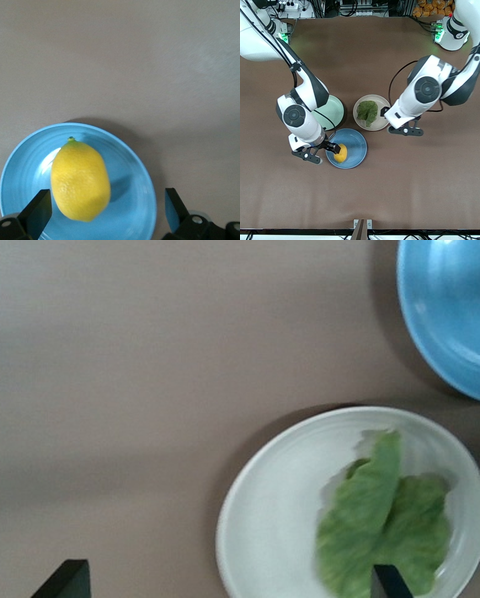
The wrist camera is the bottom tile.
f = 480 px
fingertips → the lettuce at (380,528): 20 centimeters
